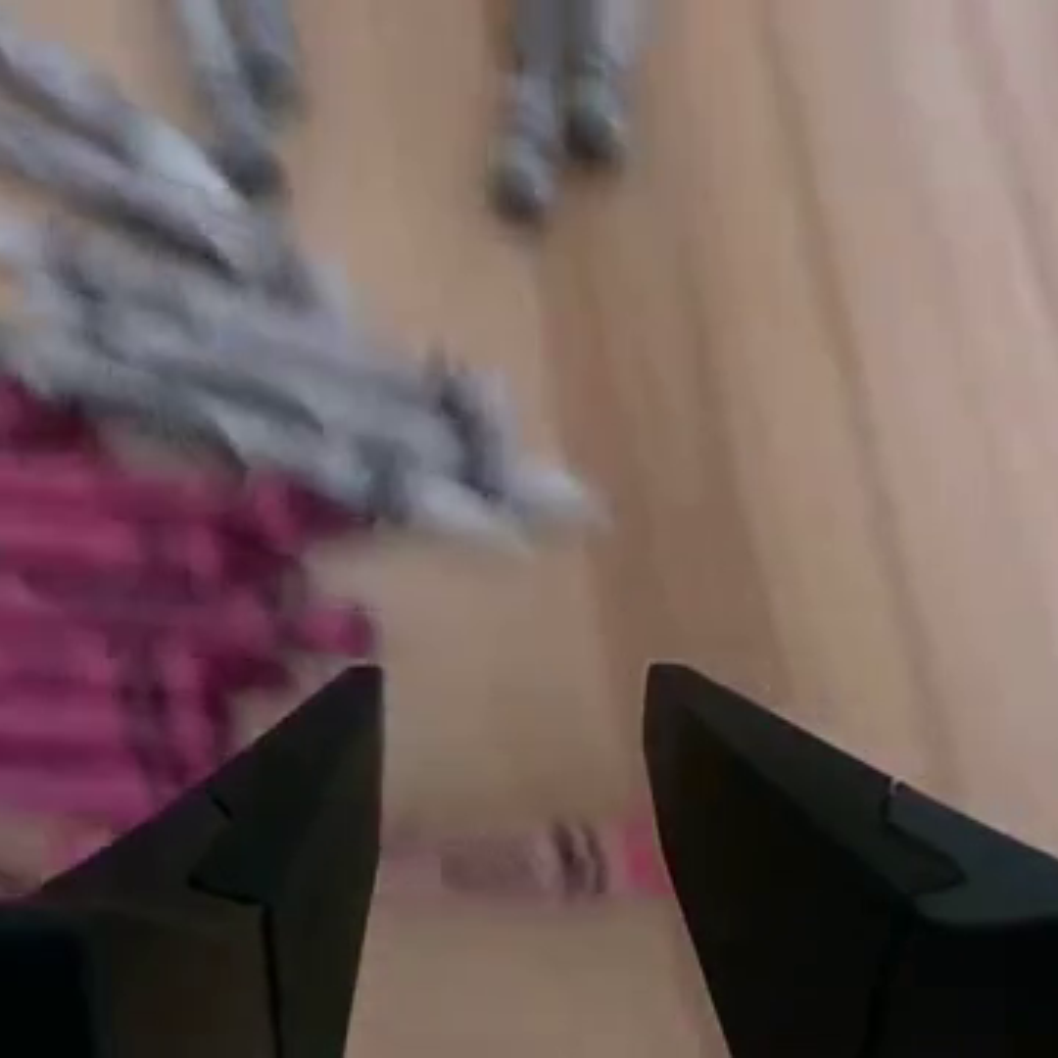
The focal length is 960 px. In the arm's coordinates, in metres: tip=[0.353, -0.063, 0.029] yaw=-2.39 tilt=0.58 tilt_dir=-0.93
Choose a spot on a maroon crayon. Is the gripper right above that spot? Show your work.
Maroon crayon: pixel (248, 618)
Going straight down, the gripper lands at: (488, 705)
Error right in the picture ≈ -0.035 m
Error up in the picture ≈ 0.012 m
Picture right, in the arm's axes = (cos(yaw), sin(yaw)) = (cos(-2.39), sin(-2.39)) = (-0.731, -0.683)
Picture up, in the arm's axes = (-sin(yaw), cos(yaw)) = (0.683, -0.731)
Move = error right · picture right + error up · picture up = -0.035 · (-0.731, -0.683) + 0.012 · (0.683, -0.731) = (0.034, 0.015) m
Target = tip + move = (0.353, -0.063) + (0.034, 0.015) = (0.387, -0.048) m
Length of the move = √(0.034² + 0.015²) = 0.037 m
Lined up (within 0.02 m)? 0.037 ≥ 0.02, so no
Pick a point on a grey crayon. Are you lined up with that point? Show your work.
Grey crayon: pixel (242, 130)
Going straight down, the gripper lands at: (488, 705)
Error right in the picture ≈ -0.041 m
Error up in the picture ≈ 0.090 m
Picture right, in the arm's axes = (cos(yaw), sin(yaw)) = (cos(-2.39), sin(-2.39)) = (-0.731, -0.683)
Picture up, in the arm's axes = (-sin(yaw), cos(yaw)) = (0.683, -0.731)
Move = error right · picture right + error up · picture up = -0.041 · (-0.731, -0.683) + 0.090 · (0.683, -0.731) = (0.091, -0.038) m
Target = tip + move = (0.353, -0.063) + (0.091, -0.038) = (0.444, -0.101) m
Length of the move = √(0.091² + (-0.038)²) = 0.099 m
Lined up (within 0.02 m)? 0.099 ≥ 0.02, so no
